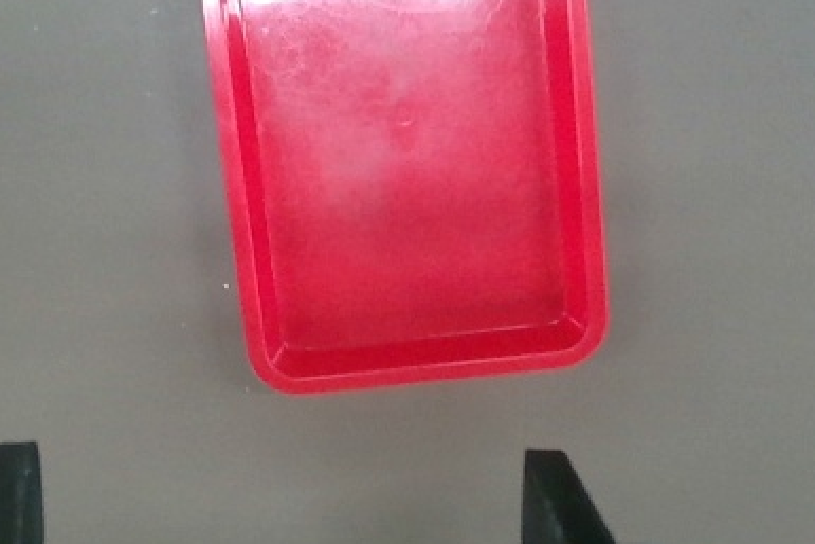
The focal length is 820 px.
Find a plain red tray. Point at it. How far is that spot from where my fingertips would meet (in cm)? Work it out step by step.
Where the fingertips would meet: at (289, 466), depth ≈ 16.4 cm
Plain red tray: at (403, 70), depth ≈ 59.8 cm
Forward = object depth − fingertip depth = 59.8 − 16.4 = 43.4 cm
Right of the fingertips ≈ 5.4 cm
Down from the fingertips ≈ -13.1 cm
Distance = √(forward² + right² + down²) = √(43.4² + 5.4² + (-13.1)²) = 45.7 cm
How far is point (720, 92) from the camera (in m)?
0.600
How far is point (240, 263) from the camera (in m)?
0.590
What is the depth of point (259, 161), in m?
0.604
